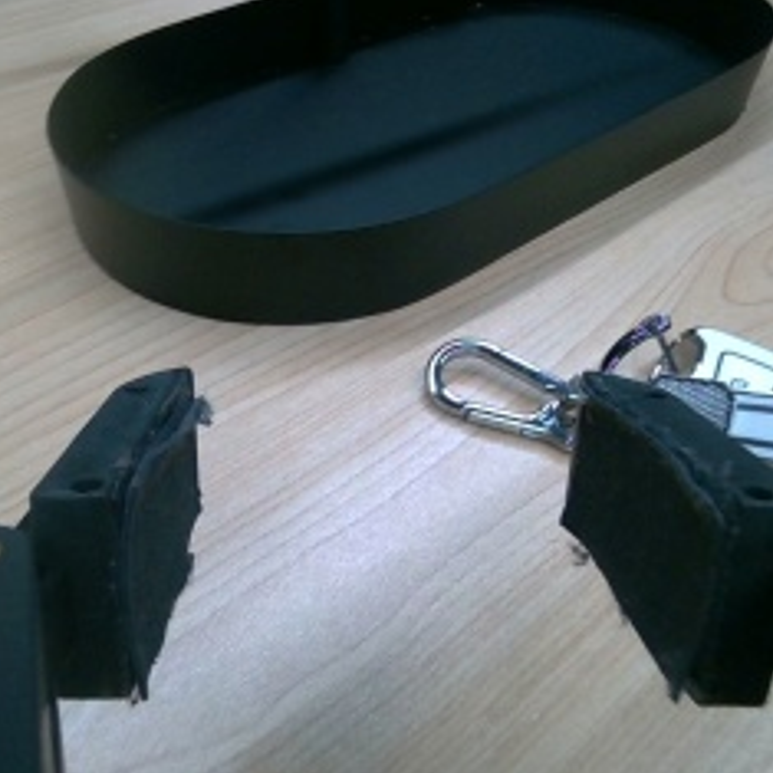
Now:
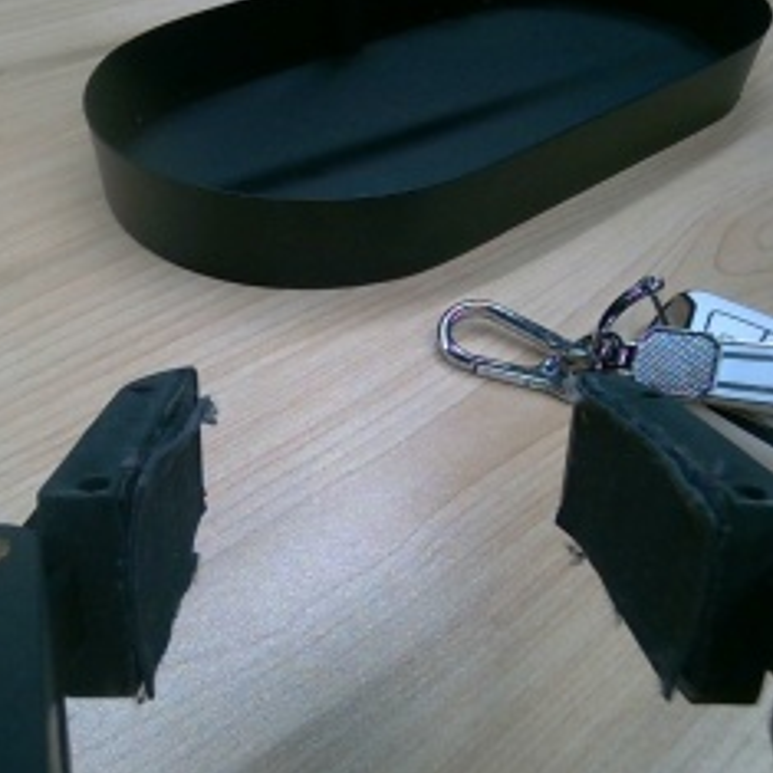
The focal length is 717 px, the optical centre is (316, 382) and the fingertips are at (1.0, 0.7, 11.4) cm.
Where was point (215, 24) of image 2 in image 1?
[195, 34]
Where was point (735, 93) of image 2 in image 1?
[740, 103]
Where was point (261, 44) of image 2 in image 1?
[242, 55]
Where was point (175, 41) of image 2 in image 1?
[152, 52]
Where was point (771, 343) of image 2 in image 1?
out of view
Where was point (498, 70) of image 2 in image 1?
[491, 81]
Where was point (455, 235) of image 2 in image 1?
[444, 264]
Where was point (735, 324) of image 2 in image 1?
[748, 367]
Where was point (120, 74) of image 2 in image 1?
[89, 90]
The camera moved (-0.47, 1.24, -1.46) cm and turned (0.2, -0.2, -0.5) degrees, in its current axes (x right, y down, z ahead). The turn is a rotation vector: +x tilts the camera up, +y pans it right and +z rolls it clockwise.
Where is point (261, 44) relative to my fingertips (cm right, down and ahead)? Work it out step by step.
In image 1: (242, 55)
Lens distortion: small
Corrected for the turn = (242, 55) rotated by (-0.2, 0.2, 0.5) degrees = (247, 58)
Shift in x = 247 - 261 = -14 px
Pixels from centre = 247 - 316 = -69 px
Depth = (focal length * move right - pixels from centre * move ahead) / shift = (717 * (-0.47) - (-69) * (-1.46)) / (-14) = (-336.99 - 100.74) / (-14) = -437.73 / (-14) = 31.3 cm
Right of the camera = (x - centre x) * depth / focal length = (261 - 316) * 31.3 / 717 = -2.4 cm
Down from the camera = (y - centre y) * depth / focal length = (44 - 382) * 31.3 / 717 = -14.8 cm
Offset = (right, down, depth) - fingertips = (-2.4, -14.8, 31.3) - (1.0, 0.7, 11.4) = (-3.4, -15.5, 19.9) cm
Between the fingers? no
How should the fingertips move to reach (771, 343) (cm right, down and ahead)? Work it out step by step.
In image 1: out of view, so can't triangulate
Estimated depth ~ 16.1 cm
Right of the camera = (x - centre x) * depth / focal length = (771 - 316) * 16.1 / 717 = 10.2 cm
Down from the camera = (y - centre y) * depth / focal length = (343 - 382) * 16.1 / 717 = -0.9 cm
Offset = (right, down, depth) - fingertips = (10.2, -0.9, 16.1) - (1.0, 0.7, 11.4) = (9.2, -1.6, 4.7) cm
Between the fingers? no
